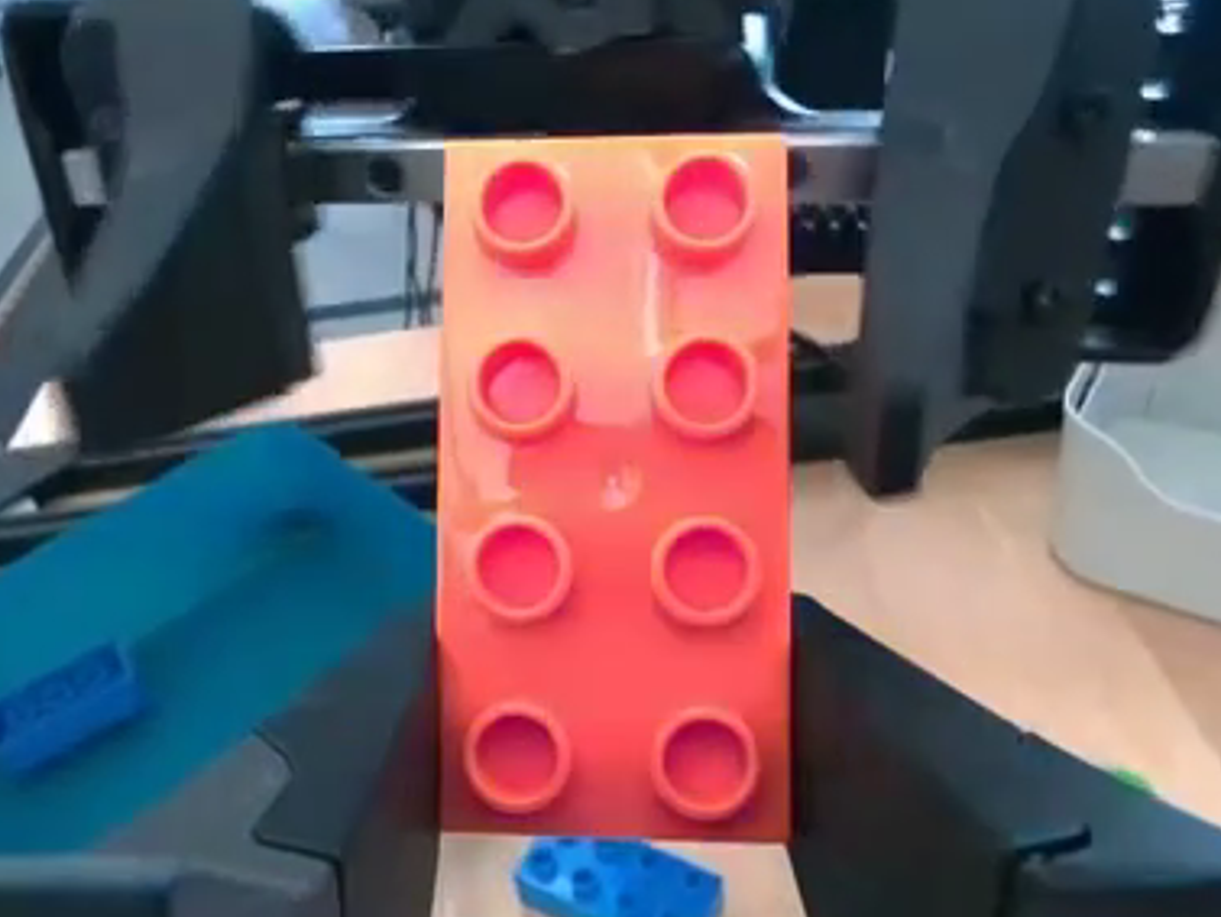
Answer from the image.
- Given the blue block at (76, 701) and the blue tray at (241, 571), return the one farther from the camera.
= blue tray
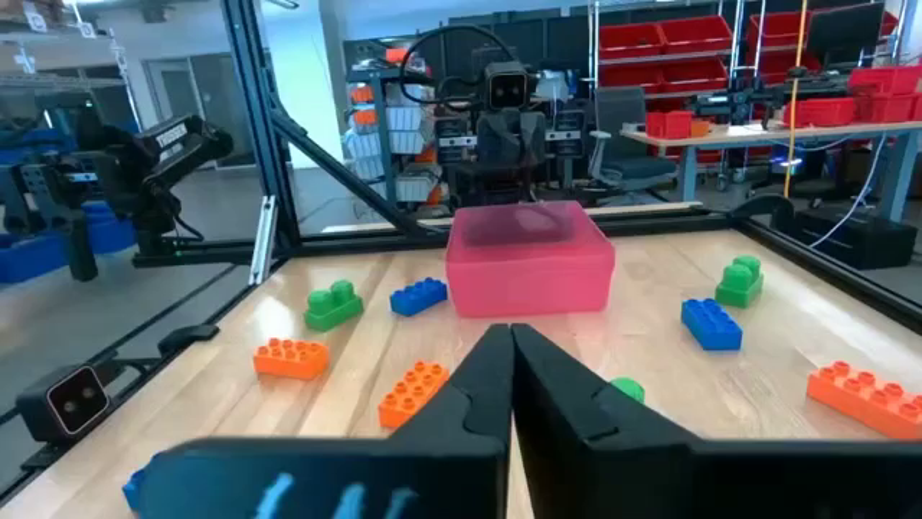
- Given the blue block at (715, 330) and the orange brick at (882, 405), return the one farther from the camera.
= blue block
